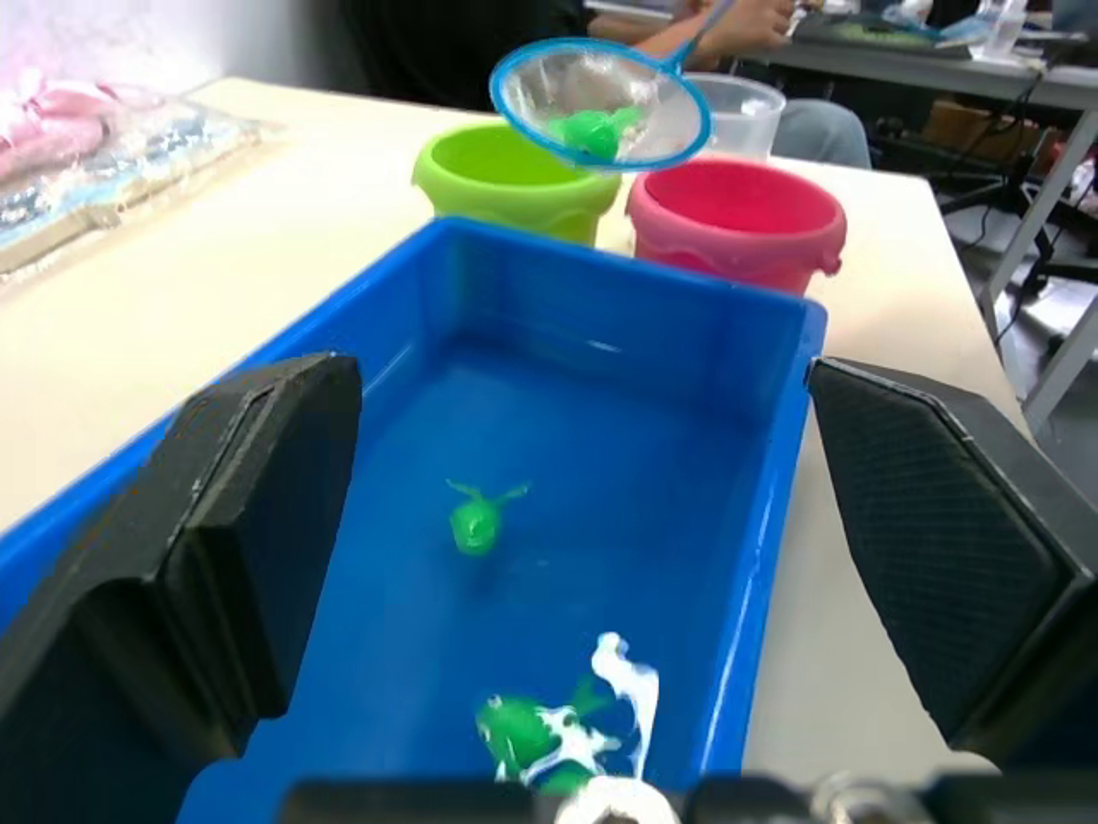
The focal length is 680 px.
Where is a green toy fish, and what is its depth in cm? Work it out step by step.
Position in the image: (539, 745)
Edge pixels: (491, 753), (597, 731)
Size in pixels = √((597 - 491)² + (753 - 731)²) = 108 px
Physical size ≈ 3.1 cm
Depth = focal length × physical size / size in pixels = 680 × 3.1 / 108 = 19.5 cm
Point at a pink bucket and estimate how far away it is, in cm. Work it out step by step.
Position in the image: (699, 232)
Edge pixels: (629, 197), (844, 243)
Size in pixels = √((844 - 629)² + (243 - 197)²) = 220 px
Physical size ≈ 10.7 cm
Depth = focal length × physical size / size in pixels = 680 × 10.7 / 220 = 33.1 cm
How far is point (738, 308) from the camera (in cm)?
29.7
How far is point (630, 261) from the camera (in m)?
0.31
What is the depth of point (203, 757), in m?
0.07
